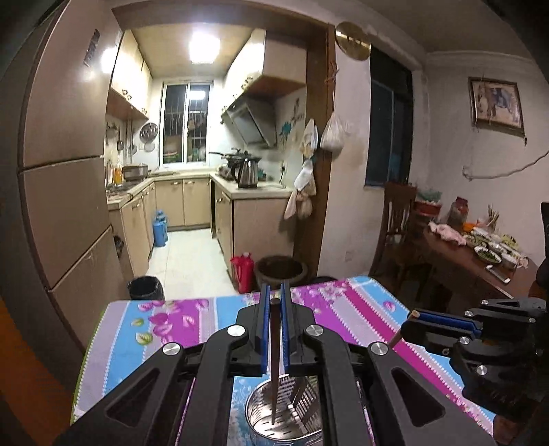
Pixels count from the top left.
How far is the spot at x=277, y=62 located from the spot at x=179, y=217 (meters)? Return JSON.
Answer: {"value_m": 2.28}
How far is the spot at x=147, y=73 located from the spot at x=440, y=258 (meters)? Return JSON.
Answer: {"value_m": 3.33}
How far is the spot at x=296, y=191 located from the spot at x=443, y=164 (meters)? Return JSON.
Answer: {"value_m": 1.60}
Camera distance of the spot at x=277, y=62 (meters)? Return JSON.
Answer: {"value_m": 1.17}
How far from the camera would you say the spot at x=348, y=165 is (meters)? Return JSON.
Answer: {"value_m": 1.36}
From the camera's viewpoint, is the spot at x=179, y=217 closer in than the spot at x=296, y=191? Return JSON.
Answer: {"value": false}
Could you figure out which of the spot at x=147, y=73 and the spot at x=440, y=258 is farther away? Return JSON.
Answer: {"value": "spot at x=147, y=73"}
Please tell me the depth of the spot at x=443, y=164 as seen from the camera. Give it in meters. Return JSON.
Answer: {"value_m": 1.53}
